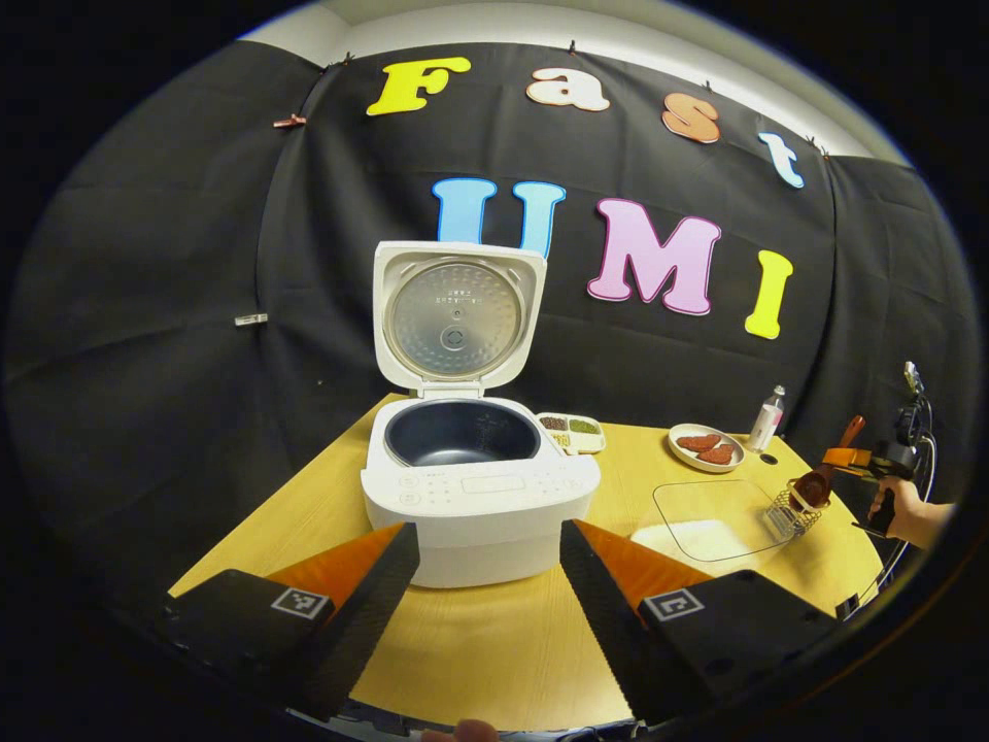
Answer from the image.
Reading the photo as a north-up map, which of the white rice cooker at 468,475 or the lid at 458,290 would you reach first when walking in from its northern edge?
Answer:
the lid
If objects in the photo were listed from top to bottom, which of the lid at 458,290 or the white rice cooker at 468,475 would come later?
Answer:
the white rice cooker
